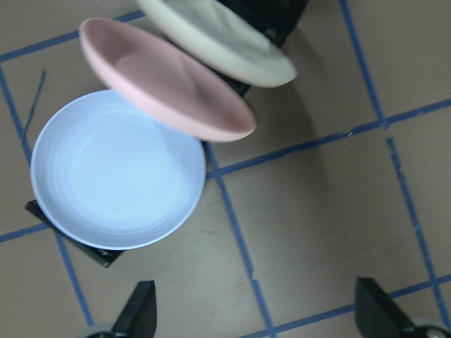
### Does the plate @ (118, 177) appear on the left or right relative to the tool tip?
left

### Tell me whether the plate @ (118, 177) is above or below the gripper axis in the wrist view, and how far. Report lengths in cm. Just the number. Positive means down.
-1.9

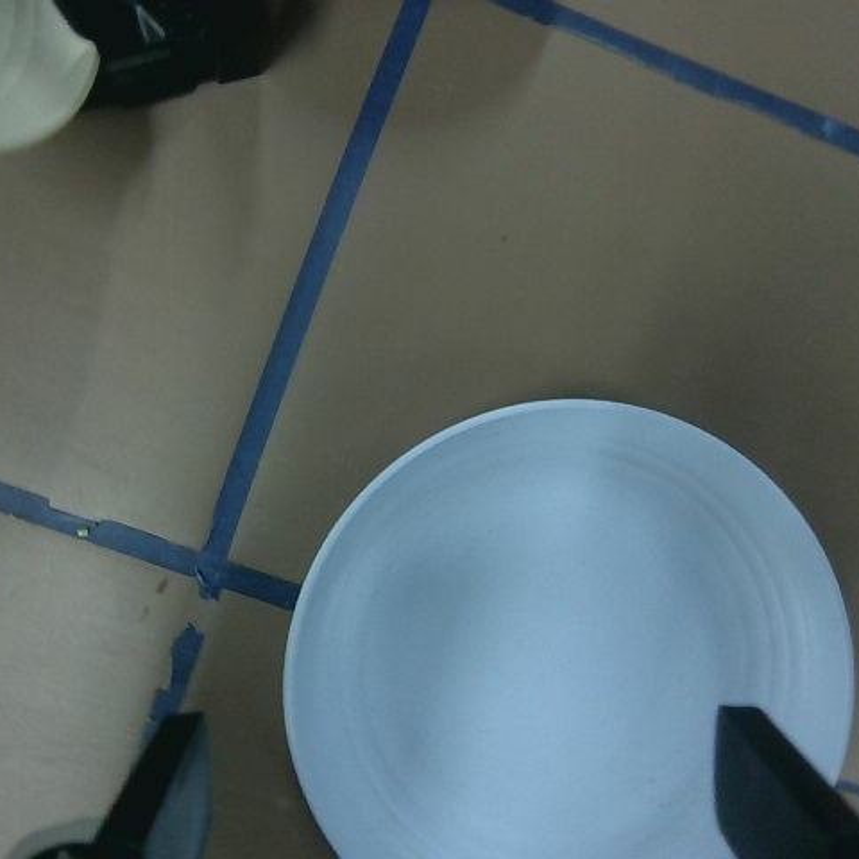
### Does the plate @ (530, 618) appear on the left or right relative to the tool tip?
right

